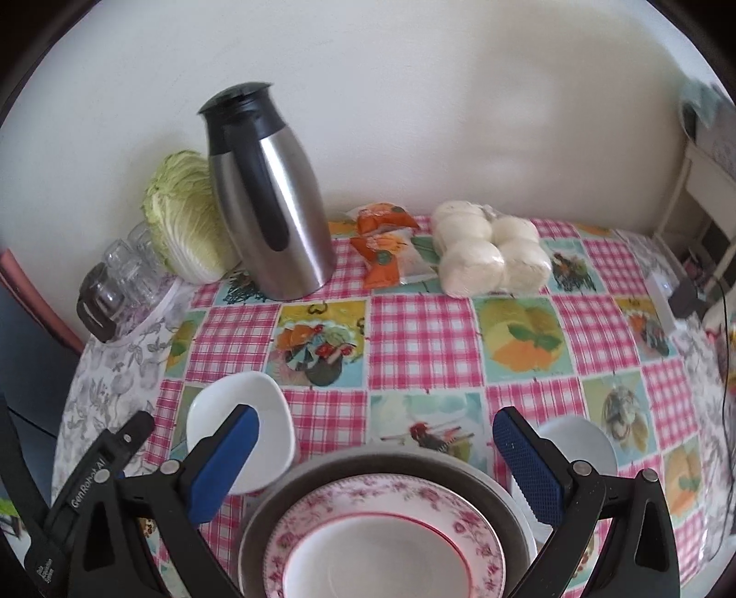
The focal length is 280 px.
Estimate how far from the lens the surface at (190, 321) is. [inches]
Roughly 14.6 in.

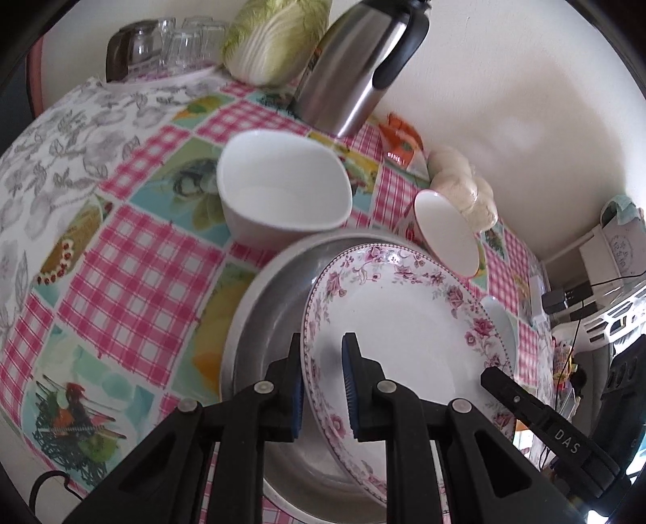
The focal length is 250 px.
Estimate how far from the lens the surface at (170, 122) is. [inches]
Roughly 9.0 in.

